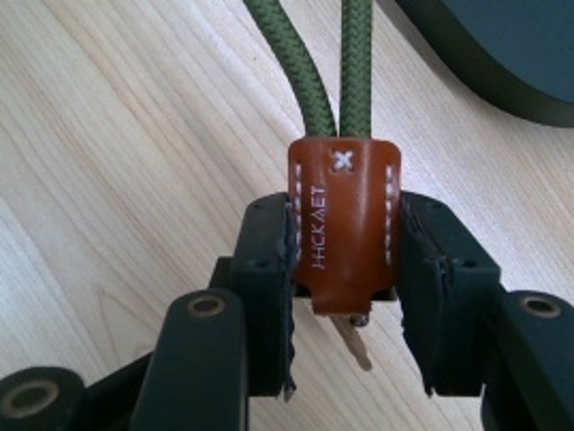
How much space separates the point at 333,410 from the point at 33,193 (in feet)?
0.53

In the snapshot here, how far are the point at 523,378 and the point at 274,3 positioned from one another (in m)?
0.08

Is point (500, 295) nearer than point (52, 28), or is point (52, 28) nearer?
point (500, 295)

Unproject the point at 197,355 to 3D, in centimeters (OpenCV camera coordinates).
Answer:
(-1.2, 1.8, 6.1)

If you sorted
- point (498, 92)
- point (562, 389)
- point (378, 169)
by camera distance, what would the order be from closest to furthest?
point (562, 389) → point (378, 169) → point (498, 92)

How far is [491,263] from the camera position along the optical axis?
2.93 inches

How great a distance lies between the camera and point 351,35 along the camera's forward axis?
0.312ft

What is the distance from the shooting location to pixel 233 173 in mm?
205

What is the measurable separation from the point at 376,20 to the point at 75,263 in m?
0.17

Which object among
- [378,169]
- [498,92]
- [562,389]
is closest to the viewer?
[562,389]

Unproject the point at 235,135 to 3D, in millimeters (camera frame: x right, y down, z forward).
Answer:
(-23, -36, 206)

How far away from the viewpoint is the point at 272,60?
0.684ft

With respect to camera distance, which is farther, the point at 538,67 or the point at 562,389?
the point at 538,67

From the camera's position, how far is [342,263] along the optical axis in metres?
0.09

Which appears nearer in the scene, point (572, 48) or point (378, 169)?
point (378, 169)

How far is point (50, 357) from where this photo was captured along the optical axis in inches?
7.91

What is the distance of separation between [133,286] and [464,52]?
173 millimetres

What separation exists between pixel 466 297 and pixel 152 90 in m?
0.17

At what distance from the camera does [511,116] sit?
207 mm

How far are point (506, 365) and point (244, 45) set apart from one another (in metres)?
0.18

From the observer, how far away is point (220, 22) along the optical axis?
0.21 metres

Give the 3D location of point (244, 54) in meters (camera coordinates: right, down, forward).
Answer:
(-0.019, -0.073, 0.209)

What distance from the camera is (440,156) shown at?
0.21 m
